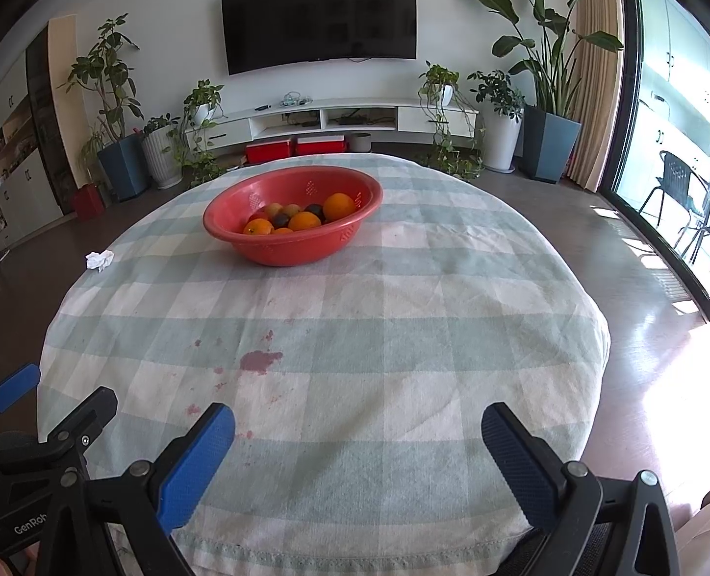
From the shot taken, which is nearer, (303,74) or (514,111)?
(514,111)

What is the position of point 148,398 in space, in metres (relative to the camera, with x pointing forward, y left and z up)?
(0.189, 0.168, -0.085)

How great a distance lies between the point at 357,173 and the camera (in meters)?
0.356

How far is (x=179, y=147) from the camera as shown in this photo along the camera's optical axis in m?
1.798

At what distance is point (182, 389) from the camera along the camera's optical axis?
0.650ft

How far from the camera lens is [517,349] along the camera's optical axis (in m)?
0.216

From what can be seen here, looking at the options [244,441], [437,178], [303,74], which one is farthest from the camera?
[303,74]

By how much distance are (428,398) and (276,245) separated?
0.177 metres

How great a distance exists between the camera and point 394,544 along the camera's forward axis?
0.382 ft

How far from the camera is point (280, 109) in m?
1.757

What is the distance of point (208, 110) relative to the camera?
1.719 meters

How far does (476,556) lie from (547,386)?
0.138 m

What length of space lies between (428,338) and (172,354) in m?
0.219

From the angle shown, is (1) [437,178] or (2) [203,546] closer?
(2) [203,546]

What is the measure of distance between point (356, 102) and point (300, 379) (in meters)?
2.061

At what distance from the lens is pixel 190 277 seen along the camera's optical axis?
301 mm

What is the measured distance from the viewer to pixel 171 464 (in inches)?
2.41

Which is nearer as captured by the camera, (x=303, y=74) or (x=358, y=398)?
(x=358, y=398)

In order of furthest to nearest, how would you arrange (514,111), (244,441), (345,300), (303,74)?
(303,74) > (514,111) > (345,300) > (244,441)

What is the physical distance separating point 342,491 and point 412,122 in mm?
2012

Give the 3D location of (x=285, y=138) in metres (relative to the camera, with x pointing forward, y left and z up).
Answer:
(1.981, 0.508, 1.109)

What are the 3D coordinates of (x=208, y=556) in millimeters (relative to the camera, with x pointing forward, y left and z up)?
(103, 86, -150)

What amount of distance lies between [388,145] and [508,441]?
7.882ft
